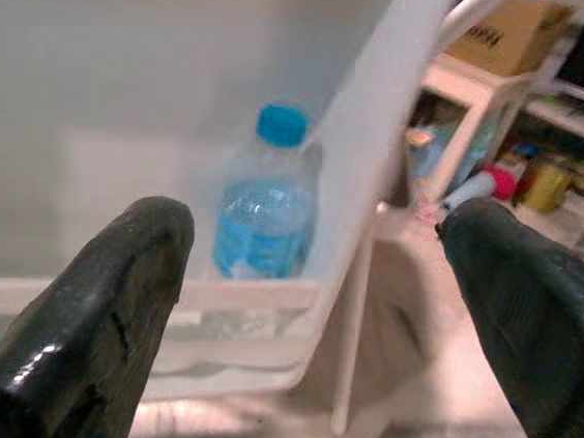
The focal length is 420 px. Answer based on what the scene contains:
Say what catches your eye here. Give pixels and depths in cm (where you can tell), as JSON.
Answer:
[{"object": "yellow can", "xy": [544, 181], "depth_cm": 135.4}, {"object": "cardboard box", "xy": [501, 37]}, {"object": "bottle", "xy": [265, 208], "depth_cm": 23.7}]

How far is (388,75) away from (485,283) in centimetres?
14.5

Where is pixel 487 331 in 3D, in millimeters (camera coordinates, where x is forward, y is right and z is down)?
(83, 39, 22)

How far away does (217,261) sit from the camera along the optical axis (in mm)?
268

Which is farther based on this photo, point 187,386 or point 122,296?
point 187,386

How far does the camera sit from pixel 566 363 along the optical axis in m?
0.062

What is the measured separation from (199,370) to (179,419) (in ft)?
1.132

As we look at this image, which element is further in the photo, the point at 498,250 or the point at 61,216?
the point at 61,216

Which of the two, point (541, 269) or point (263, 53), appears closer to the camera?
point (541, 269)

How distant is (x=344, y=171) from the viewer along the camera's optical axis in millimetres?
236

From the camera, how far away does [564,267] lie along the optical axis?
67 mm

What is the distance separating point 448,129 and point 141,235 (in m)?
1.279

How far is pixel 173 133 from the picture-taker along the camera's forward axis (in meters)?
0.250

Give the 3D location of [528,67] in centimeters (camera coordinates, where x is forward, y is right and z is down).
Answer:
(118.5, 68.7, -44.0)

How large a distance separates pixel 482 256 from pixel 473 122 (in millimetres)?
1155

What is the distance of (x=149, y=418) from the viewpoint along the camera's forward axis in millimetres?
569

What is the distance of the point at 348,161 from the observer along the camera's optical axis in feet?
0.764

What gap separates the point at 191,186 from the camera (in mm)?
269
